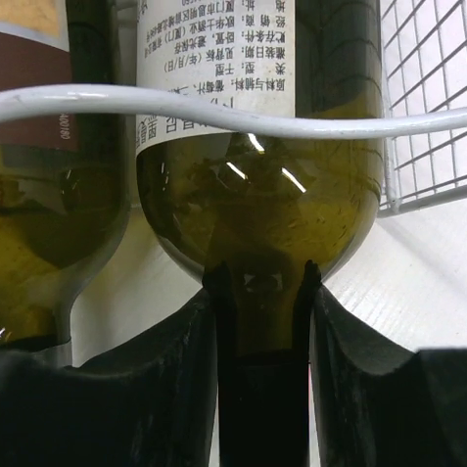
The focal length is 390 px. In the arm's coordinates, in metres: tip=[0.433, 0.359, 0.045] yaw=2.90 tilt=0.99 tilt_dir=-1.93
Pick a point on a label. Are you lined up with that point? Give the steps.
Label: pixel (223, 53)
Spot straight below the gripper: (265, 287)
Error right in the picture: about -0.017 m
Error up in the picture: about 0.057 m
Picture right, in the arm's axes = (cos(yaw), sin(yaw)) = (cos(2.90), sin(2.90)) = (-0.971, 0.239)
Picture up, in the arm's axes = (-sin(yaw), cos(yaw)) = (-0.239, -0.971)
Move = error right * picture right + error up * picture up = -0.017 * (-0.971, 0.239) + 0.057 * (-0.239, -0.971) = (0.003, -0.059) m
Target = tip + move = (0.433, 0.359) + (0.003, -0.059) = (0.436, 0.300) m
Length of the move = sqrt(0.003^2 + (-0.059)^2) = 0.059 m
Lined up (within 0.02 m)? 0.059 >= 0.02, so no
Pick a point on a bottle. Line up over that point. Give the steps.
Bottle: pixel (47, 205)
Spot straight below the gripper: (265, 287)
Error right in the picture: about -0.062 m
Error up in the picture: about 0.023 m
Picture right, in the arm's axes = (cos(yaw), sin(yaw)) = (cos(2.90), sin(2.90)) = (-0.971, 0.239)
Picture up, in the arm's axes = (-sin(yaw), cos(yaw)) = (-0.239, -0.971)
Move = error right * picture right + error up * picture up = -0.062 * (-0.971, 0.239) + 0.023 * (-0.239, -0.971) = (0.055, -0.037) m
Target = tip + move = (0.433, 0.359) + (0.055, -0.037) = (0.488, 0.322) m
Length of the move = sqrt(0.055^2 + (-0.037)^2) = 0.066 m
Already lined up (within 0.02 m)? 0.066 >= 0.02, so no
